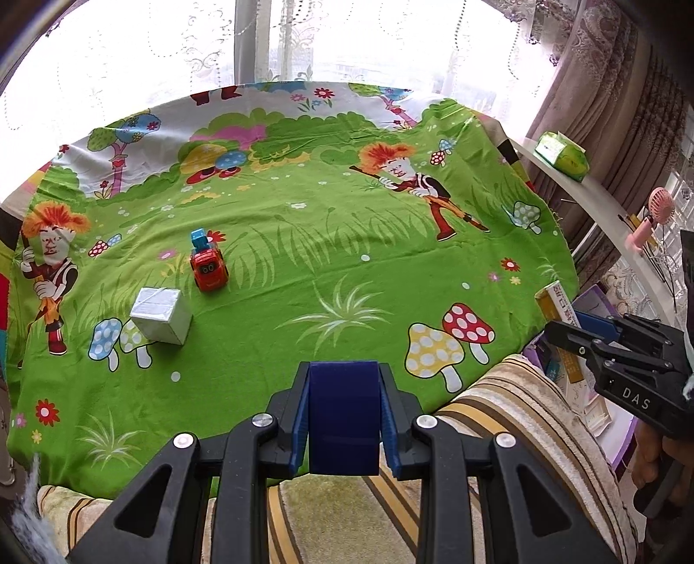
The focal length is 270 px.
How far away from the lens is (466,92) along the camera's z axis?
0.529 m

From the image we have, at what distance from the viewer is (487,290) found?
0.287 m

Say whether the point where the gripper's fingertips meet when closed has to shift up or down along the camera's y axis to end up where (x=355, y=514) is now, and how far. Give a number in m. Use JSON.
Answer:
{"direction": "down", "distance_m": 0.081}

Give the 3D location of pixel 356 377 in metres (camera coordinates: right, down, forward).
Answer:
(0.006, 0.031, 0.105)

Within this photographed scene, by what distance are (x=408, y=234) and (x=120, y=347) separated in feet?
1.174

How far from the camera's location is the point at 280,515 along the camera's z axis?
0.114 metres

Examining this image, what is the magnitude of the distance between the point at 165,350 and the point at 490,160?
1.808 ft

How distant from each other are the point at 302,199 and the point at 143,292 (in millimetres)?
242

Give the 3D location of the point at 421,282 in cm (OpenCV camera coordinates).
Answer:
(8.6, -1.9, 28.4)

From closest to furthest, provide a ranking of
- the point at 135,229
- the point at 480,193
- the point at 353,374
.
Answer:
the point at 353,374 < the point at 135,229 < the point at 480,193

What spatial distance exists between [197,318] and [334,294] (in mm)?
137

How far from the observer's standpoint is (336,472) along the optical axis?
9.1 cm

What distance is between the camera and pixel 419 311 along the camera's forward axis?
0.858ft

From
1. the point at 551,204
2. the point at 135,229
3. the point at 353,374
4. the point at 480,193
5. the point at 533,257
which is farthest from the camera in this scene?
the point at 551,204

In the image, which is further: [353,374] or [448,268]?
[448,268]

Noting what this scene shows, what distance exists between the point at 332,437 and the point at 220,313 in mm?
184

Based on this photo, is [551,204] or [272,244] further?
[551,204]

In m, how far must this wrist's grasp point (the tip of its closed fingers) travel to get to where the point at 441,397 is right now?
0.128

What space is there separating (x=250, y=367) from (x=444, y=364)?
171 millimetres

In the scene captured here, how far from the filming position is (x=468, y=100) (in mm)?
550

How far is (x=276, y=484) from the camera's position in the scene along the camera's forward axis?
0.504 ft

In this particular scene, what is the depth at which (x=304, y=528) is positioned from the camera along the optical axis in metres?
0.104

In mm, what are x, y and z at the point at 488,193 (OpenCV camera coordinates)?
(240, -177, 370)

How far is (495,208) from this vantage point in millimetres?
360

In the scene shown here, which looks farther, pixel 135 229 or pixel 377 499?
pixel 135 229

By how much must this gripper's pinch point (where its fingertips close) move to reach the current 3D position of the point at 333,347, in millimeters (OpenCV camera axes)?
(-7, 6, 99)

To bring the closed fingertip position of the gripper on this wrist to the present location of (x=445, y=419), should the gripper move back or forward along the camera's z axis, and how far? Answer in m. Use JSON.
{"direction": "forward", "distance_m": 0.042}
